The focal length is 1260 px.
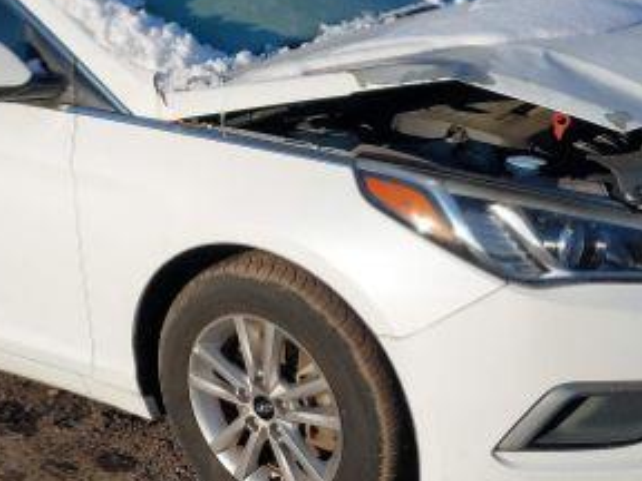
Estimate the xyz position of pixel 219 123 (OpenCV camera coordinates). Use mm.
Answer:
(-261, -300, 3227)

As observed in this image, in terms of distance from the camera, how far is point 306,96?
10.1 feet

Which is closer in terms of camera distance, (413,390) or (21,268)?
(413,390)

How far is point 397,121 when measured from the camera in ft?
11.0

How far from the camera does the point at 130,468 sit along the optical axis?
362cm

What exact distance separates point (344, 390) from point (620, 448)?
63 centimetres

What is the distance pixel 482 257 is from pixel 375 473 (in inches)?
23.0

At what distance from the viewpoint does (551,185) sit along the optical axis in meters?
2.93

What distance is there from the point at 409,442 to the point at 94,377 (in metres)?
0.99

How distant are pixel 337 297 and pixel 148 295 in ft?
1.93

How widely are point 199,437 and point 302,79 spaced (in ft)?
3.20

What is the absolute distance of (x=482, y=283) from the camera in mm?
2753

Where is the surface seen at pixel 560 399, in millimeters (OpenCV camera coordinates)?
(523, 351, 2795)

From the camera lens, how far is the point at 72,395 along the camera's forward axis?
4.15m

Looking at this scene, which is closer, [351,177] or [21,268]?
[351,177]

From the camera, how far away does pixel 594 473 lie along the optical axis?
9.40ft

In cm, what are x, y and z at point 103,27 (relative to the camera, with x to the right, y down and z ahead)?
(-60, -59, 345)

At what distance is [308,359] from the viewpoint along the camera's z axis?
3046 millimetres

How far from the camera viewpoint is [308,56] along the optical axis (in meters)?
3.41

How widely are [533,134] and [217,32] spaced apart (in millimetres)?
976
